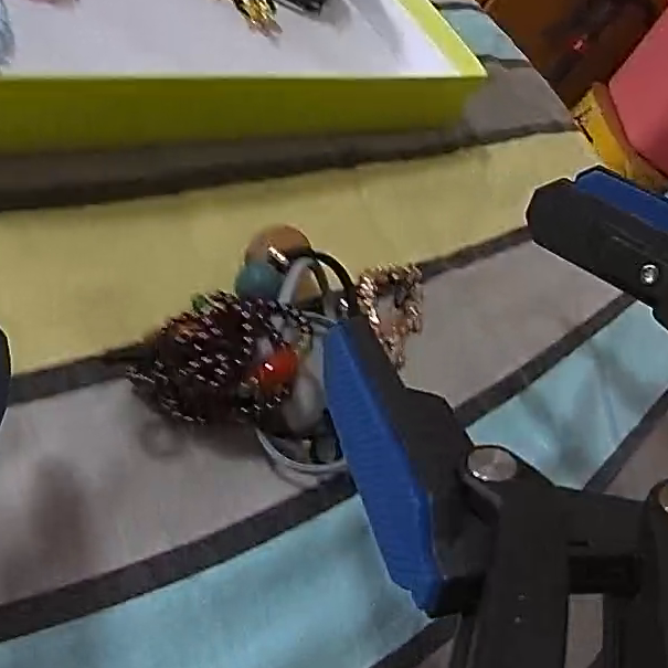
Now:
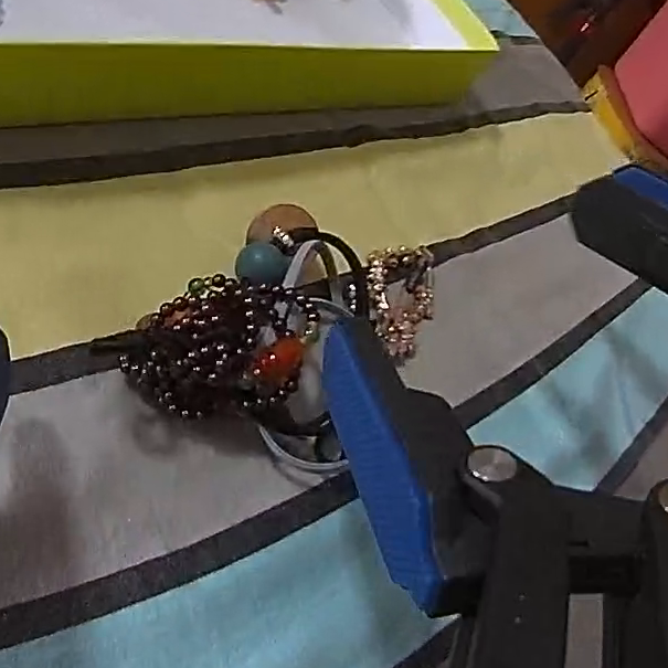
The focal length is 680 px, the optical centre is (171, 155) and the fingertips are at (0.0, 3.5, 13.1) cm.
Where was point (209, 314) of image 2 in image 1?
[211, 328]
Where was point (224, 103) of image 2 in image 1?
[225, 130]
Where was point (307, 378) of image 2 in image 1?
[301, 388]
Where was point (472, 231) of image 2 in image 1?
[459, 249]
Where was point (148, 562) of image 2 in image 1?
[155, 556]
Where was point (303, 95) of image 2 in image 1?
[300, 122]
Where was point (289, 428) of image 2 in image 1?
[286, 433]
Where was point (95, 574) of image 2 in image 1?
[107, 567]
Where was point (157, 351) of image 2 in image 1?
[162, 361]
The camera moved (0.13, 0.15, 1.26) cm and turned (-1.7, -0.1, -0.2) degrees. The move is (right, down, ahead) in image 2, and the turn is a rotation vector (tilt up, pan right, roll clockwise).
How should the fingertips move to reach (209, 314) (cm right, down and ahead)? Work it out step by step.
Same point in image 1: (211, 328)
Lens distortion: small
With the camera's turn undone = (211, 328) rotated by (1.7, 0.1, 0.2) degrees = (211, 307)
Parallax in y = 307 - 314 = -7 px, too small to triangulate
Depth by eye ~ 14.5 cm
Right of the camera = (x - centre x) * depth / focal length = (209 - 171) * 14.5 / 680 = 0.8 cm
Down from the camera = (y - centre y) * depth / focal length = (314 - 155) * 14.5 / 680 = 3.4 cm
From the fingertips = (right, down, depth) - fingertips = (0.8, 3.4, 14.5) - (0.0, 3.5, 13.1) = (0.8, -0.1, 1.4) cm
Is that point where the fingertips would close? maybe
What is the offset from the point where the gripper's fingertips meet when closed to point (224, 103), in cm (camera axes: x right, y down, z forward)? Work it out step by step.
Same point in image 1: (225, 130)
Lens distortion: small
With the camera's turn undone = (225, 130) rotated by (1.7, 0.1, 0.2) degrees = (226, 110)
Parallax in y = 110 - 103 = 7 px, too small to triangulate
Depth by eye ~ 20.8 cm
Right of the camera = (x - centre x) * depth / focal length = (224 - 171) * 20.8 / 680 = 1.6 cm
Down from the camera = (y - centre y) * depth / focal length = (103 - 155) * 20.8 / 680 = -1.6 cm
From the fingertips = (right, down, depth) - fingertips = (1.6, -1.6, 20.8) - (0.0, 3.5, 13.1) = (1.6, -5.1, 7.7) cm
Is that point where the fingertips would close? no
